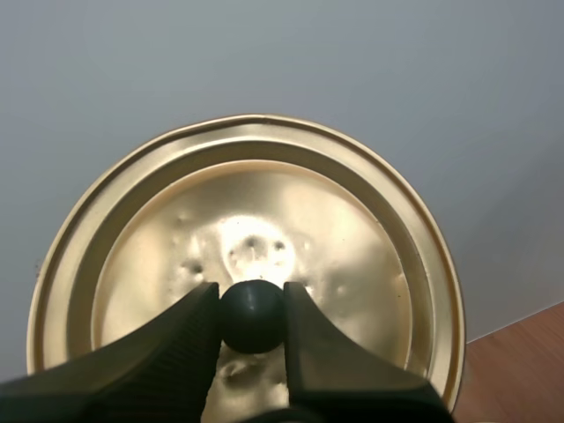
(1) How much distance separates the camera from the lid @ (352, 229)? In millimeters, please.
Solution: 150
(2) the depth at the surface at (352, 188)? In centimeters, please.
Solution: 15.2
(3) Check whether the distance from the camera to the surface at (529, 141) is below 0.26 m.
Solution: no
